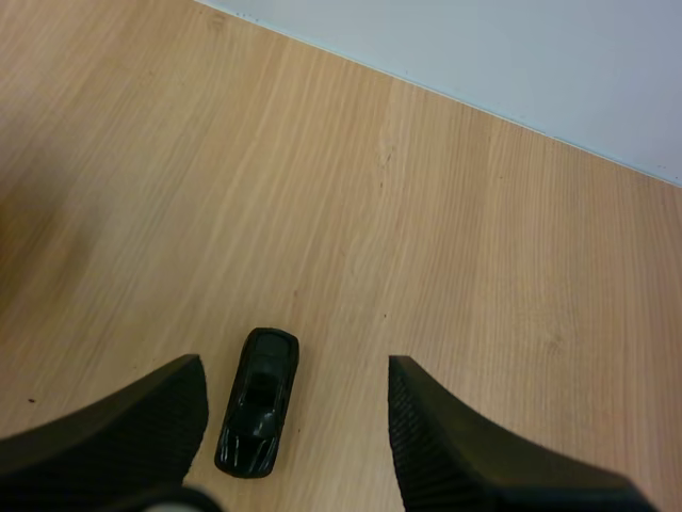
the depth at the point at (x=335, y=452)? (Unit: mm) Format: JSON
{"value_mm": 205}
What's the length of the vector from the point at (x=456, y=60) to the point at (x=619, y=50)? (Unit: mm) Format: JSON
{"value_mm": 98}
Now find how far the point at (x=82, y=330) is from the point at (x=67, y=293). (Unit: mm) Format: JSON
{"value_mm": 20}
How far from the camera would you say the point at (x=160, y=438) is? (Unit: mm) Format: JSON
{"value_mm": 95}
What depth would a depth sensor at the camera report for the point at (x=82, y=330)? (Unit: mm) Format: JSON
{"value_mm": 199}
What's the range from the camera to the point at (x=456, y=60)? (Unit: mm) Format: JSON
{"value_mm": 285}
